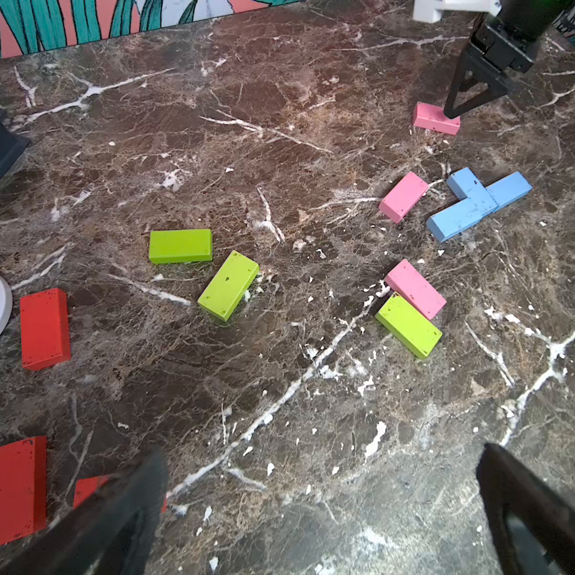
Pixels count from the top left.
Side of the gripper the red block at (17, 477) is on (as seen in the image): left
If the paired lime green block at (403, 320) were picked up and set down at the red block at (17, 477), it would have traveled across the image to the left.
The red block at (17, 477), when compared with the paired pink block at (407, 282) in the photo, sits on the left.
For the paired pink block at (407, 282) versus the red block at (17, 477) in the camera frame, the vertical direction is up.
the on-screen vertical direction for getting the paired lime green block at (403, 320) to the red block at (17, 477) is down
